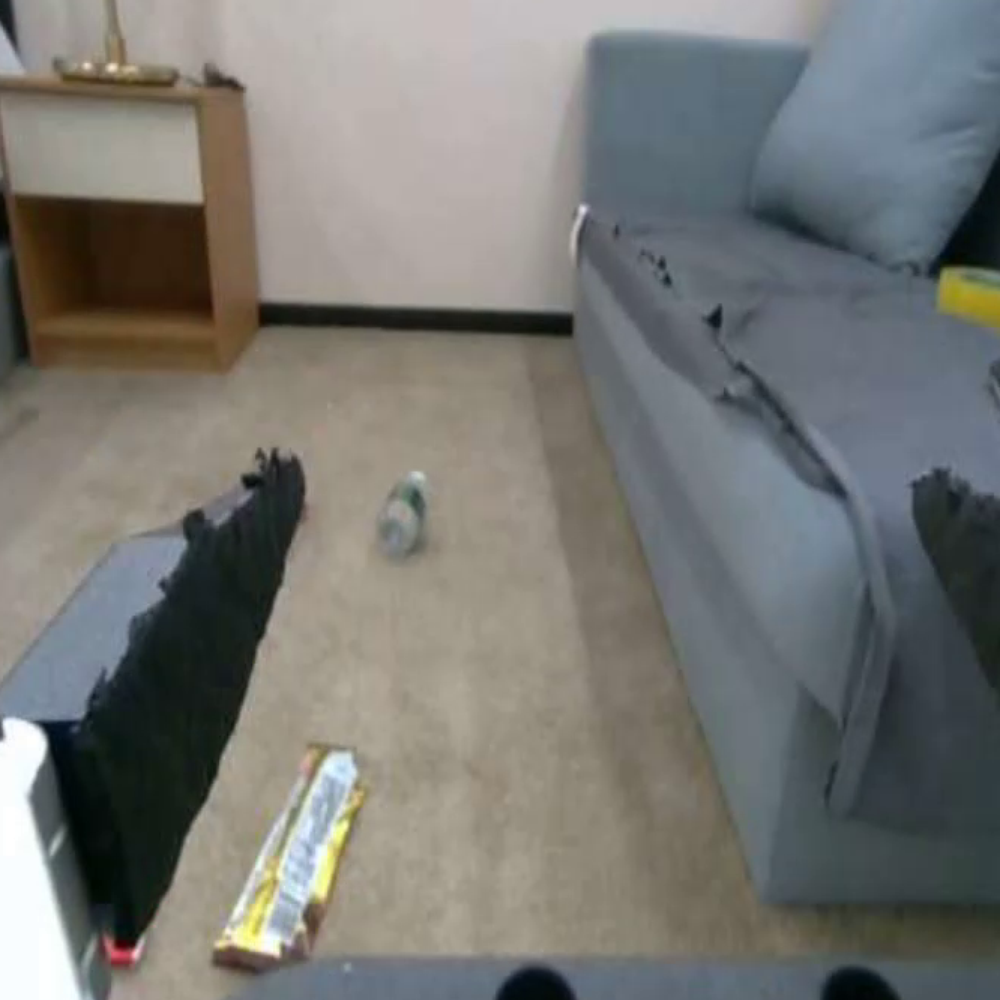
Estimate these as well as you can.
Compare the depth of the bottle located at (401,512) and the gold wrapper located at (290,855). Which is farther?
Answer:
The bottle.
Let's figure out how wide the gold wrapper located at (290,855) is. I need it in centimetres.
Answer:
7.2cm.
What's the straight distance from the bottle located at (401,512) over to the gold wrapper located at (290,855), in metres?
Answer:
0.468m.
